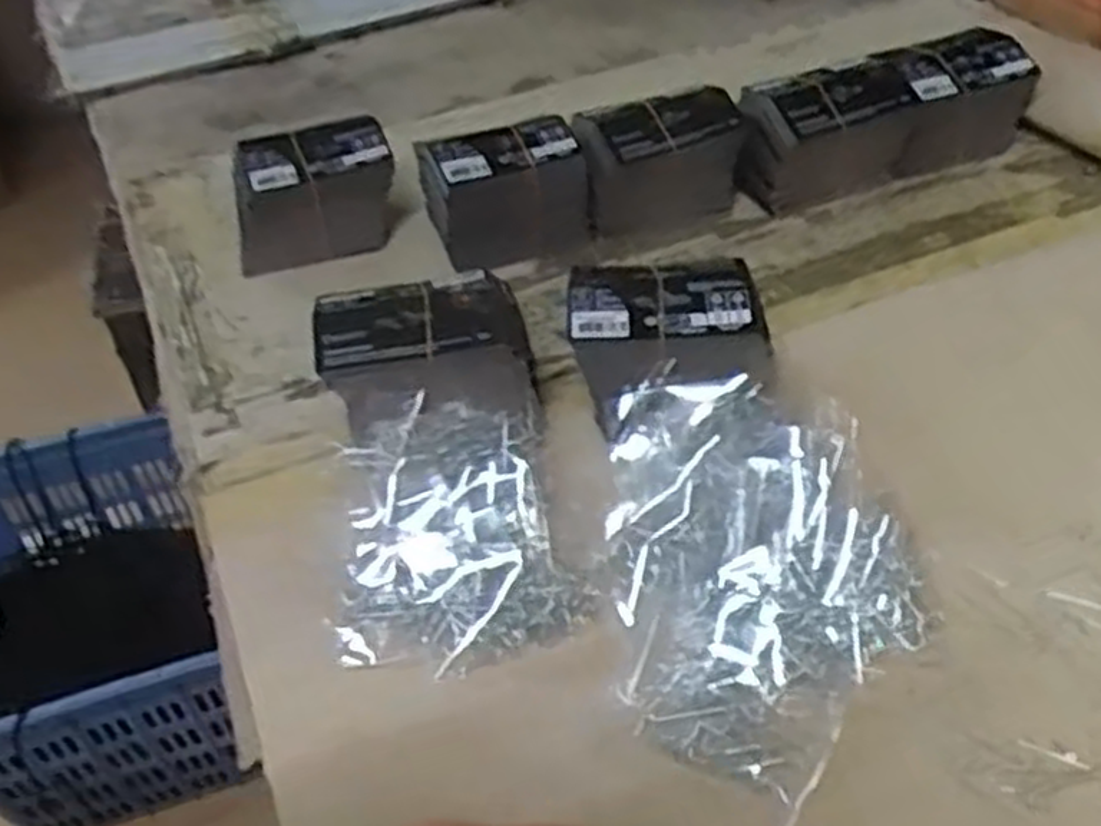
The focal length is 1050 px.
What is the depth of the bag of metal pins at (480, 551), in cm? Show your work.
Edge pixels: (460, 401), (460, 676)
True size ≈ 13.7 cm
Size in the image = 676 − 401 = 275 px
Depth = focal length × true size / size in the image = 1050 × 13.7 / 275 = 52.3 cm
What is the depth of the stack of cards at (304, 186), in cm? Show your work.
Edge pixels: (235, 201), (394, 168)
True size ≈ 11.7 cm
Size in the image = √((394 − 235)² + (201 − 168)²) = 162 px
Depth = focal length × true size / size in the image = 1050 × 11.7 / 162 = 75.8 cm
